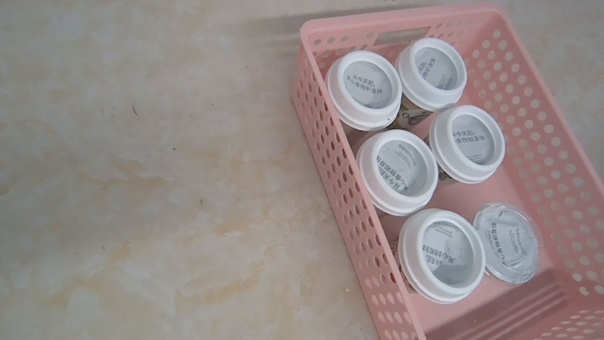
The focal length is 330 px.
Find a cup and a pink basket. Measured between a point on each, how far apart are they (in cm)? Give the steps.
Cup: pixel (430, 64), depth ≈ 32.3 cm
Pink basket: pixel (545, 331), depth ≈ 32.6 cm
Offset across the image ≈ 27.0 cm
Depth offset = 32.6 - 32.3 = 0.3 cm
Total distance = √(offset across the image² + depth offset²) = √(27.0² + 0.3²) = 27.0 cm
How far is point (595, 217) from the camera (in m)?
0.324
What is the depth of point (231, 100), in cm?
34.4
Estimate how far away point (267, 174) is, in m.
0.328
